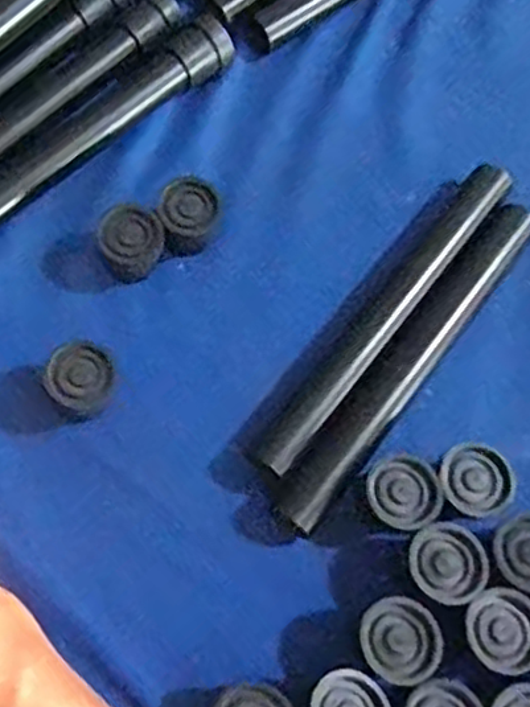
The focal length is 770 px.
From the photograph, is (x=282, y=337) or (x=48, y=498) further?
(x=282, y=337)

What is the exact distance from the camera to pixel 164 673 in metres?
0.368

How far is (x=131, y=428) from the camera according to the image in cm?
39.9

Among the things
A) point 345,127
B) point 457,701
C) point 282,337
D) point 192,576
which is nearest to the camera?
point 457,701

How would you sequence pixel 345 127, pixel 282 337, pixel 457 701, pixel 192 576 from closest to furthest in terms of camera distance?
pixel 457 701 < pixel 192 576 < pixel 282 337 < pixel 345 127

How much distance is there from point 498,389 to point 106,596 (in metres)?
0.233

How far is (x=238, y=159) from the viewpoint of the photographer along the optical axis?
46.1 cm

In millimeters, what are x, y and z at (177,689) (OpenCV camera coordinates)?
(-42, 157, 365)

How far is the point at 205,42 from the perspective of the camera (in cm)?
45.1

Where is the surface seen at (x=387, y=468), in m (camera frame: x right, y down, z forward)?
(0.058, 0.055, 0.382)

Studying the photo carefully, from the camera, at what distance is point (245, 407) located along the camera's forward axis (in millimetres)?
409

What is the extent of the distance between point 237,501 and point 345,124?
0.241 m

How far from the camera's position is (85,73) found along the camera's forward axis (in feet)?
1.445

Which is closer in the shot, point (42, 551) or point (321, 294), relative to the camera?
point (42, 551)

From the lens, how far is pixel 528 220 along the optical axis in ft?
1.473

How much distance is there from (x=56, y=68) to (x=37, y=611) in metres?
0.302

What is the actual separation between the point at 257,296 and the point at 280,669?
0.631 feet

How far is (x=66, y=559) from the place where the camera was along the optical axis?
1.248 ft

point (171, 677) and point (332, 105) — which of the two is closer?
point (171, 677)

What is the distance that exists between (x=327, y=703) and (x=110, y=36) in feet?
1.228

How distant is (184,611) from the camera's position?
37.8 centimetres

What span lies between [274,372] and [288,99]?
17.8 cm

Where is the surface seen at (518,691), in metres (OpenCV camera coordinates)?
(0.108, 0.146, 0.353)
